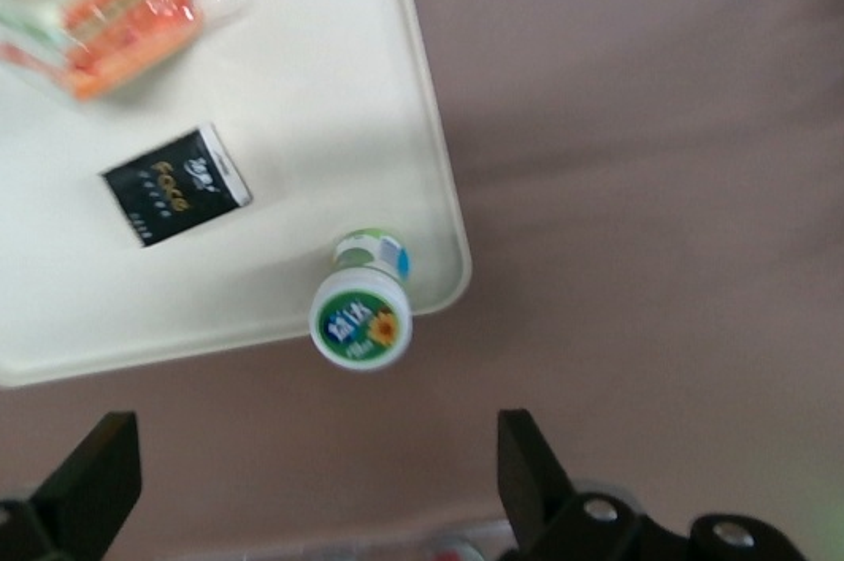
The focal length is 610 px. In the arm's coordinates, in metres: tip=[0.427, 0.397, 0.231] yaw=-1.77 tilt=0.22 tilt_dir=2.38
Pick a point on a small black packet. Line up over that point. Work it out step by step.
Small black packet: at (184, 183)
Where the gripper would land: (394, 171)
Error right in the image ≈ -0.124 m
Error up in the image ≈ 0.001 m
Image right, in the arm's axes = (cos(yaw), sin(yaw)) = (cos(-1.77), sin(-1.77)) = (-0.198, -0.980)
Image up, in the arm's axes = (-sin(yaw), cos(yaw)) = (0.980, -0.198)
Move = error right × image right + error up × image up = -0.124 × (-0.198, -0.980) + 0.001 × (0.980, -0.198) = (0.026, 0.121) m
Target = tip + move = (0.427, 0.397) + (0.026, 0.121) = (0.453, 0.518) m
Distance to move = √(0.026² + 0.121²) = 0.124 m
Lined up already (within 0.02 m)? 0.124 ≥ 0.02, so no
